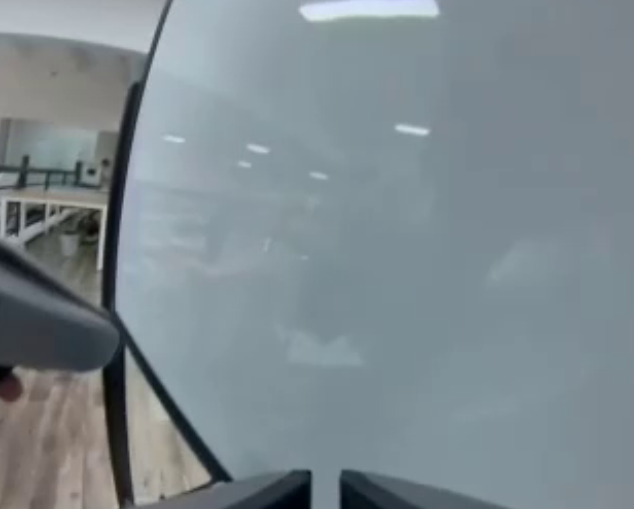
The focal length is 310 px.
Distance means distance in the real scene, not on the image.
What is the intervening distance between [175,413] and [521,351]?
11.57 inches

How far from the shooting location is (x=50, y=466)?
79.9 centimetres

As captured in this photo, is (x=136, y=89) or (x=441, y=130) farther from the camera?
(x=136, y=89)

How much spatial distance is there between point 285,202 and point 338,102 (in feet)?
0.179

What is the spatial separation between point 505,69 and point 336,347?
0.123m

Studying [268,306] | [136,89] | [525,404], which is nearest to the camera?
[525,404]

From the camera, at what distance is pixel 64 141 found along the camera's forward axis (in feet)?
13.014

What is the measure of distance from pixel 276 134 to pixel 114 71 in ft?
17.704

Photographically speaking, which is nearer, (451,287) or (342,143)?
(451,287)

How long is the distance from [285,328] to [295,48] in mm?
154

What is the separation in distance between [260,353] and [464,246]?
0.123 metres

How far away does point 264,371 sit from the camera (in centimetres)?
16.5

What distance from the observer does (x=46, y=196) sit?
2924mm

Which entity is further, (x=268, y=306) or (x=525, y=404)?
(x=268, y=306)

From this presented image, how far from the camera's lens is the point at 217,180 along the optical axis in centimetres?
21.4

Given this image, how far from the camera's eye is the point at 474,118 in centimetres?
9.8

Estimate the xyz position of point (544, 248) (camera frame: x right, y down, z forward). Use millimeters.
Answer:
(66, -4, 80)

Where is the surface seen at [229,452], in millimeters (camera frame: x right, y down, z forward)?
(-65, 139, 189)

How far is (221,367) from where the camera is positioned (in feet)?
0.650

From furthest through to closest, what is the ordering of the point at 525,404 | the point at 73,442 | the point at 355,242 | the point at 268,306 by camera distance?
the point at 73,442
the point at 268,306
the point at 355,242
the point at 525,404

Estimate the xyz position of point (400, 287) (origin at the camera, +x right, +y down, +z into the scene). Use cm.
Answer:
(3.1, 1.2, 11.2)

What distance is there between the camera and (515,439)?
0.250ft

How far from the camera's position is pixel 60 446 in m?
0.912
